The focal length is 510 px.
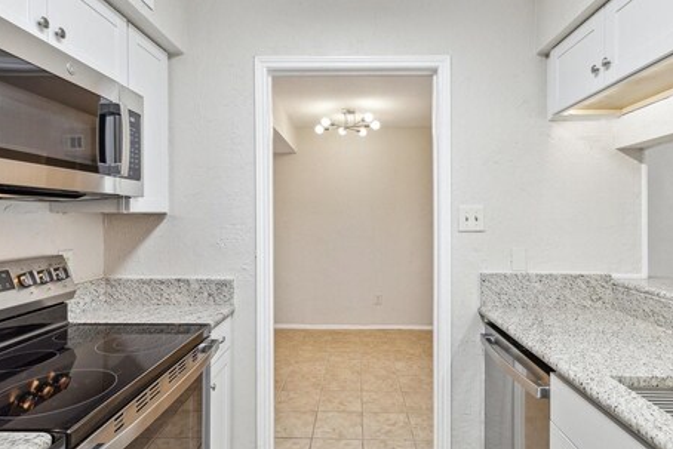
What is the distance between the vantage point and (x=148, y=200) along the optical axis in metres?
2.12

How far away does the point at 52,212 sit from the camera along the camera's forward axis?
199cm

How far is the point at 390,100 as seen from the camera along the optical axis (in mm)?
4585

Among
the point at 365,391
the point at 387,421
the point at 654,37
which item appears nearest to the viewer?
the point at 654,37

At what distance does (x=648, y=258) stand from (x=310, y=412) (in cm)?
217

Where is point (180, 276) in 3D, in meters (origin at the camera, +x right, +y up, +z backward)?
(-0.72, -0.24, -2.36)

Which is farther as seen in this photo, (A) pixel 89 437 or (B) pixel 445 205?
(B) pixel 445 205

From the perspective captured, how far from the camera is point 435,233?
2.37 m

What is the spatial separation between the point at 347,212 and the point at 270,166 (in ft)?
11.4

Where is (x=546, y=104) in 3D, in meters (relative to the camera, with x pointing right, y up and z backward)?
(0.94, 0.54, -2.28)

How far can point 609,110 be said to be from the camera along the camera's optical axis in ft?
7.06

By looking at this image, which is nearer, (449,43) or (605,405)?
(605,405)

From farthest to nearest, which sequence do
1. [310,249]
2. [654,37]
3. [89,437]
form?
[310,249] → [654,37] → [89,437]

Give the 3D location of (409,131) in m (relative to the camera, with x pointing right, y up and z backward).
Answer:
(0.84, 1.07, -5.83)

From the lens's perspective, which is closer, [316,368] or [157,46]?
[157,46]

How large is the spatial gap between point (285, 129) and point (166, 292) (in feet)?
9.66

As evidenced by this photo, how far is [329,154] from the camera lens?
5846mm

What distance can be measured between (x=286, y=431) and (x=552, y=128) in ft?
7.20

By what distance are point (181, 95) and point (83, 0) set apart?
28.6 inches

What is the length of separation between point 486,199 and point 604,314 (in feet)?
2.23

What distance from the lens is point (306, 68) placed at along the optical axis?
231 centimetres

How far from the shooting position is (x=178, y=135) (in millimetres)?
2351

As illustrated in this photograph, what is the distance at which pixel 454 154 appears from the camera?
2290 mm
